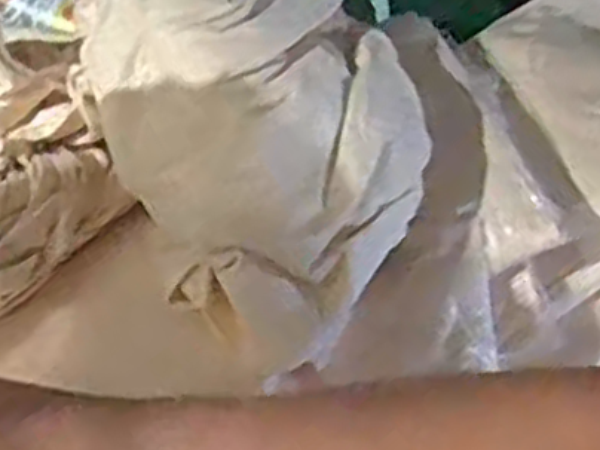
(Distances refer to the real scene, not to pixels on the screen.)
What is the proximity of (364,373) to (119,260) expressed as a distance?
153 mm

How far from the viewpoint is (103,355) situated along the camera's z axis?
528mm

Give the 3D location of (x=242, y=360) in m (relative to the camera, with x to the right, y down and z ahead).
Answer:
(-0.029, 0.068, 0.499)

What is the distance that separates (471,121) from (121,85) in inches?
8.25

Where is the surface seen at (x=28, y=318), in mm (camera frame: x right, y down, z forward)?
(-159, 55, 570)

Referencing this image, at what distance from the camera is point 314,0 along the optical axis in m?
0.575

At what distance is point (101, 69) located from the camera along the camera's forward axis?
0.552 m

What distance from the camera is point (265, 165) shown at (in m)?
0.483

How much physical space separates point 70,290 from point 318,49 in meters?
0.197

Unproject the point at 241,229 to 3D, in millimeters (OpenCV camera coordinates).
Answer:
(-29, 2, 481)

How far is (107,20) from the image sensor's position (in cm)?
55.9

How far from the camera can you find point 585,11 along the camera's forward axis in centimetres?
77.2

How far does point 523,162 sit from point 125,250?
0.771 feet

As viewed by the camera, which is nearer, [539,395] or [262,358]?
[539,395]

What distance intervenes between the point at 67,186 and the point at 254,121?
0.133m

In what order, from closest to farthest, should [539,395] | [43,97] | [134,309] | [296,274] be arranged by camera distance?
1. [539,395]
2. [296,274]
3. [134,309]
4. [43,97]

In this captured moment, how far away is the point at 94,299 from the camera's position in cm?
55.6

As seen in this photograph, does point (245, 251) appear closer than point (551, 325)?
Yes

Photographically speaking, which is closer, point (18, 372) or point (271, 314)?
point (271, 314)

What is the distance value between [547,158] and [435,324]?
0.483 feet

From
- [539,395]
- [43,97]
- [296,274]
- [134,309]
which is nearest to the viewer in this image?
[539,395]

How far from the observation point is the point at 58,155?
0.561 metres

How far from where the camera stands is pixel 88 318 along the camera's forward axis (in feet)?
1.800
